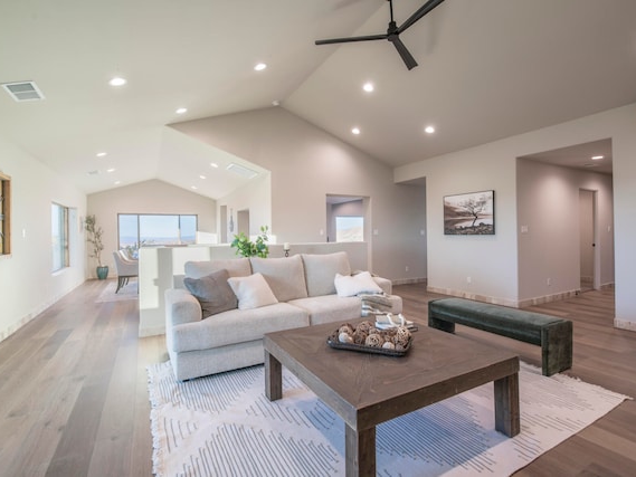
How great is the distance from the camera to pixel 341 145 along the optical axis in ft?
22.9

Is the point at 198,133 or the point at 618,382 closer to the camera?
the point at 618,382

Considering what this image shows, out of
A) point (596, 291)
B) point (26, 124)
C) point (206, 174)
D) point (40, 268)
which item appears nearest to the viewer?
point (26, 124)

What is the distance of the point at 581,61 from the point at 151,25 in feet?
13.8

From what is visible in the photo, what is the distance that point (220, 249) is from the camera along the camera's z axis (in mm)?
4143

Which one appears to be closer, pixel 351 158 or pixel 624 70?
pixel 624 70

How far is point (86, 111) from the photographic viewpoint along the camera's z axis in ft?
11.9

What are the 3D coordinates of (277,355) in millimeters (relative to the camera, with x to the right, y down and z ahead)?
(-265, 761, 2117)

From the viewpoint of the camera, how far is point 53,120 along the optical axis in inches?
142

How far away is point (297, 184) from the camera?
6513 millimetres

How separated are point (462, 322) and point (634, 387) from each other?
126 cm

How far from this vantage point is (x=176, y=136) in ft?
18.9

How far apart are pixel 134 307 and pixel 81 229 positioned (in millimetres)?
4488

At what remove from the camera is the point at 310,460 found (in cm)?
172

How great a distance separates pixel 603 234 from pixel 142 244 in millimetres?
11565

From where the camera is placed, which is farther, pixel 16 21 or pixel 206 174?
pixel 206 174

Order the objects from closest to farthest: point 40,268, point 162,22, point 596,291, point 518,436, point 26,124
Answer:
point 518,436 < point 162,22 < point 26,124 < point 40,268 < point 596,291

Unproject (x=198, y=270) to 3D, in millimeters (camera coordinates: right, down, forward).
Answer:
(-1194, 322, 3215)

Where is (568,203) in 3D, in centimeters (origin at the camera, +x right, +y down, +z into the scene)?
(446, -62, 601)

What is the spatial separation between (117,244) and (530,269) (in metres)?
10.3

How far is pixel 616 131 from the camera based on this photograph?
4090 mm

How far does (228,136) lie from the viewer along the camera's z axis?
592 cm

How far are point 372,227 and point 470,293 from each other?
2.36 m
